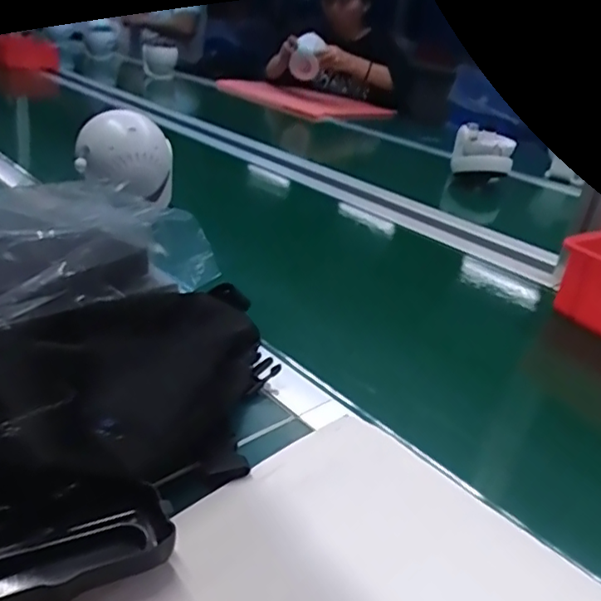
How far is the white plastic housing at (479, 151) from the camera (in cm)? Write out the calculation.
Edge pixels: (452, 150), (513, 163)
True size ≈ 12.1 cm
Size in the image = sqrt((513 - 452)^2 + (163 - 150)^2) = 62 px
Focal length ≈ 570 px
Distance from the camera = focal length * true size / size in the image = 570 * 12.1 / 62 = 111.2 cm
